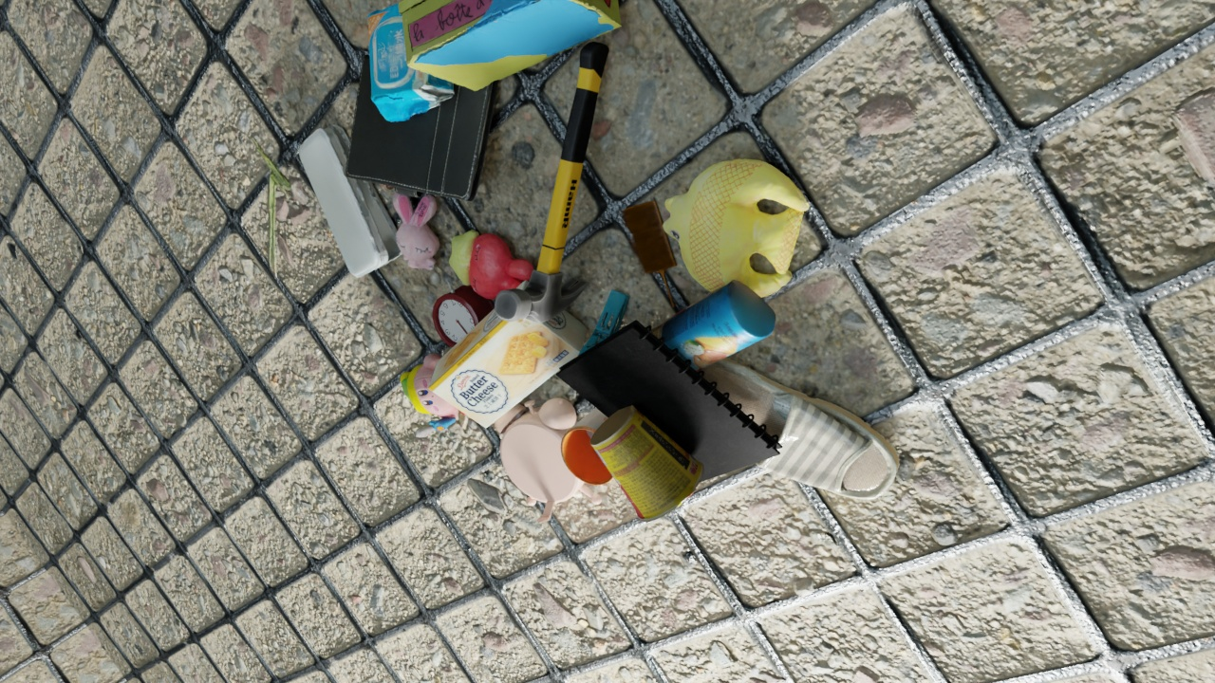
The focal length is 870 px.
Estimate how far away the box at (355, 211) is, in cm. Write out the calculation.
Edges: (318, 128), (380, 268)
Actual size ≈ 21.6 cm
Size in pixels = √((380 - 318)² + (268 - 128)²) = 153 px
Distance = focal length × actual size / size in pixels = 870 × 21.6 / 153 = 122.8 cm
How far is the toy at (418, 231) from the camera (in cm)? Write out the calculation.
Edges: (424, 194), (428, 270)
Actual size ≈ 10.3 cm
Size in pixels = √((428 - 424)² + (270 - 194)²) = 76 px
Distance = focal length × actual size / size in pixels = 870 × 10.3 / 76 = 117.9 cm
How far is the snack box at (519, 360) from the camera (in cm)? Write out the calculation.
Edges: (452, 405), (564, 309)
Actual size ≈ 19.5 cm
Size in pixels = √((564 - 452)² + (405 - 309)²) = 148 px
Distance = focal length × actual size / size in pixels = 870 × 19.5 / 148 = 114.6 cm
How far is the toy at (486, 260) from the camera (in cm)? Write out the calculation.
Edges: (456, 235), (515, 288)
Actual size ≈ 10.5 cm
Size in pixels = √((515 - 456)² + (288 - 235)²) = 79 px
Distance = focal length × actual size / size in pixels = 870 × 10.5 / 79 = 115.6 cm
